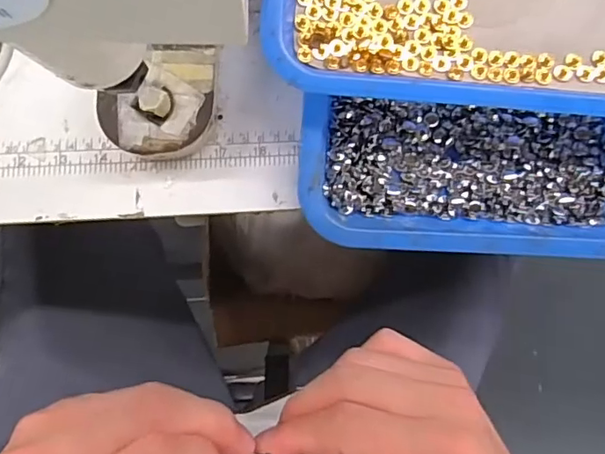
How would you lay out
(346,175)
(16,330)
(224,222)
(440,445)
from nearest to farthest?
(440,445) → (346,175) → (16,330) → (224,222)

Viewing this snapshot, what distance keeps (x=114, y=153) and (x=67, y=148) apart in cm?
3.1

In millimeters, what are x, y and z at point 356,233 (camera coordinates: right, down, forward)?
(32, 2, 324)

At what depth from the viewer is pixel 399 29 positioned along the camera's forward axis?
0.314 m

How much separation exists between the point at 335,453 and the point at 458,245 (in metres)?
0.148

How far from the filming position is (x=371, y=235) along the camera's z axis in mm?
324

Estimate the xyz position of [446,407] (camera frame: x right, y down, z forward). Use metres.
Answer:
(0.060, 0.074, 0.240)

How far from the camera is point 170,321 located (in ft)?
1.759

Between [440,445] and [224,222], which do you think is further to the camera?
[224,222]

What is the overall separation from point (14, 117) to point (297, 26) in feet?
0.638

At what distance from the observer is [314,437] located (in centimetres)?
23.7

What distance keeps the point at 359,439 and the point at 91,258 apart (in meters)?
0.350

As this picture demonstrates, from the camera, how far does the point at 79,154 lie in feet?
1.110

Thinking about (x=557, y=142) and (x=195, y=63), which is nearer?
(x=195, y=63)

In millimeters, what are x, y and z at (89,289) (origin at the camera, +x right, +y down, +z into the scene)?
(-197, 54, 497)

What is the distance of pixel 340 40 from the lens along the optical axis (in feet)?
1.019

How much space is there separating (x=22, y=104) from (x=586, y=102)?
35.0 centimetres

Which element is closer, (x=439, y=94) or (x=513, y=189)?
(x=439, y=94)

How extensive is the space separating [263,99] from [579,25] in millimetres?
208

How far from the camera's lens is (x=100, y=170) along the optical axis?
1.116 ft

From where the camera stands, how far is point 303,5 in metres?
0.306

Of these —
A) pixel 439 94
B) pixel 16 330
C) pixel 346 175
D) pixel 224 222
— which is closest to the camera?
pixel 439 94

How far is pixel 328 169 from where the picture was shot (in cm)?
33.7
